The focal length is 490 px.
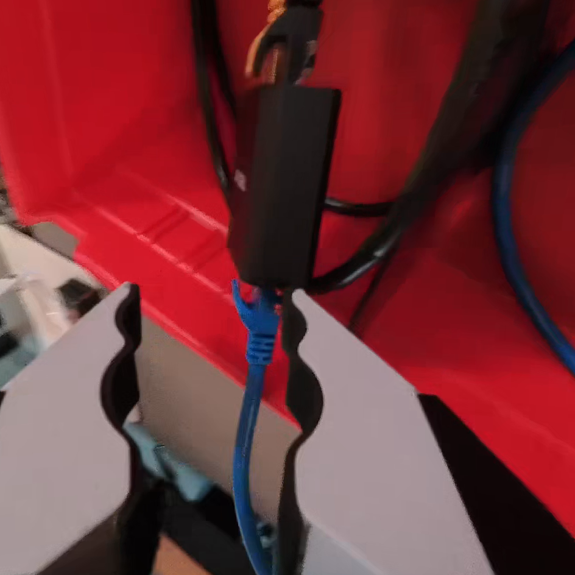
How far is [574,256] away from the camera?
193 mm

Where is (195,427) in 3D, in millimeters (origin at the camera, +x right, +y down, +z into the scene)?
(-97, 141, 464)

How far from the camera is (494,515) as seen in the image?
73 mm

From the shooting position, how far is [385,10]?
0.18 metres

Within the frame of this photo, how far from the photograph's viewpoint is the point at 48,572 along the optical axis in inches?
2.17

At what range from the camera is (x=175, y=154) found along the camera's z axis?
0.754 ft

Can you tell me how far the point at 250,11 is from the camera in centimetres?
20.9

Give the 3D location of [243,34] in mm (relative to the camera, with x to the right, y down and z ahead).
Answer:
(-22, -103, 215)

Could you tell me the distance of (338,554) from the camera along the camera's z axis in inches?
2.56

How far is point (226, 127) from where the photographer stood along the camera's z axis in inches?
9.08

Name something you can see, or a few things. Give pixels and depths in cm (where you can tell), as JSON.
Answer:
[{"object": "small black switch", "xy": [285, 192], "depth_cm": 13.8}, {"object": "red bin", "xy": [102, 8], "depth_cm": 17.5}, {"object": "blue ethernet cord", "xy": [260, 324]}]
